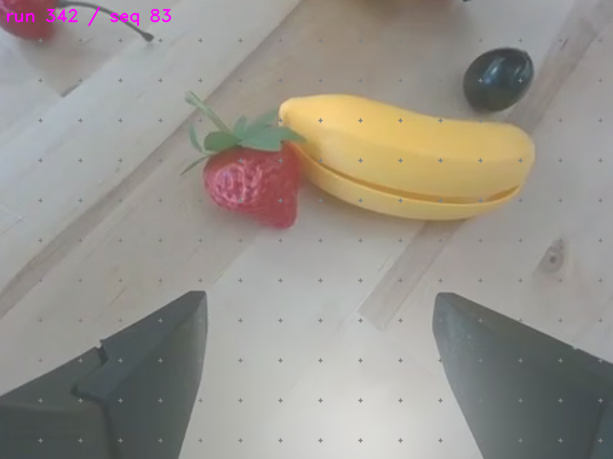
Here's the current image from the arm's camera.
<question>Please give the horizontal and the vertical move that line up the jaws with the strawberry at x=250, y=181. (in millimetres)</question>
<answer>Left 20mm; up 24mm</answer>
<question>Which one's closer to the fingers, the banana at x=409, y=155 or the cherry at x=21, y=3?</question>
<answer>The banana</answer>
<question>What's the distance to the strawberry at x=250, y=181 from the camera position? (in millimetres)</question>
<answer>135mm</answer>
